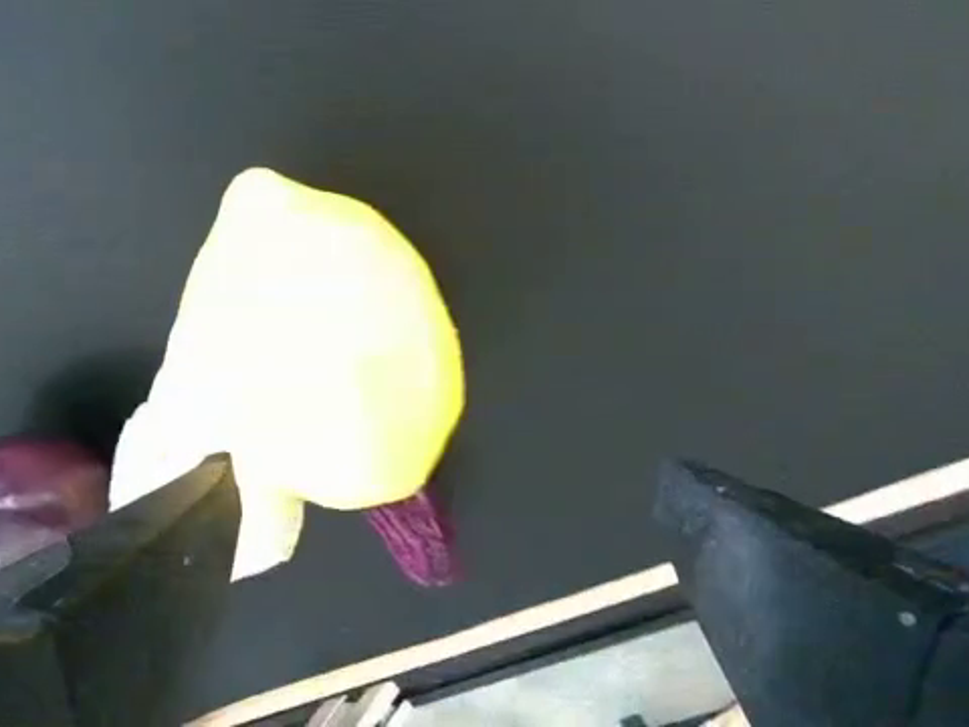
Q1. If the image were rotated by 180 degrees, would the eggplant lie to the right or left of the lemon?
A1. right

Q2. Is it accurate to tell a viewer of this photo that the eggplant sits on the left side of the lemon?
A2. yes

